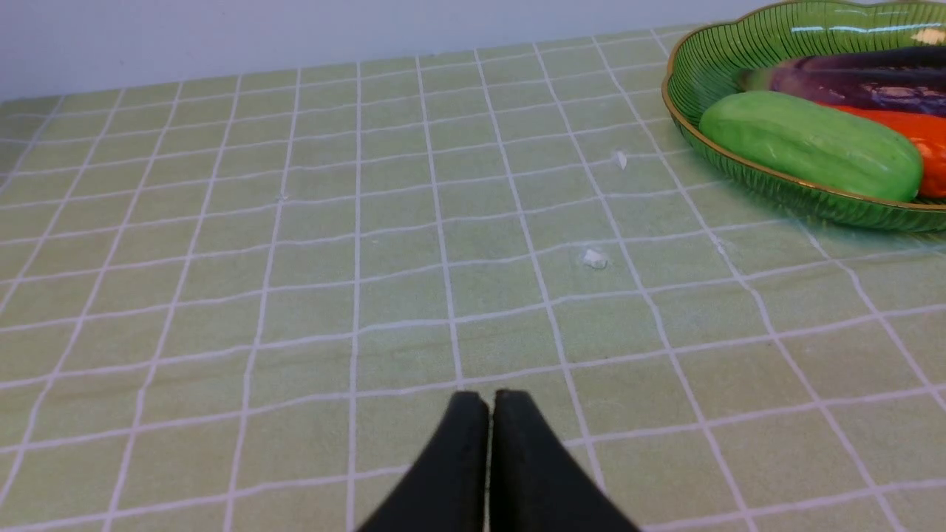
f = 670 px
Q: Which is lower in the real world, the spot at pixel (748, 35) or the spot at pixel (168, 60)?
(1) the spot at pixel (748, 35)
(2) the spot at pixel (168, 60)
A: 2
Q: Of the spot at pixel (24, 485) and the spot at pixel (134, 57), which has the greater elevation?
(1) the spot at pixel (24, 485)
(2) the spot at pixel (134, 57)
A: 2
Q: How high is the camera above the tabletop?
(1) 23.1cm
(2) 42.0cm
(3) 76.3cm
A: 1
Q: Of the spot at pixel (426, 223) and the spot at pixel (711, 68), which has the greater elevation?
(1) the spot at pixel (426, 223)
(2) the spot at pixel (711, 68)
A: 2
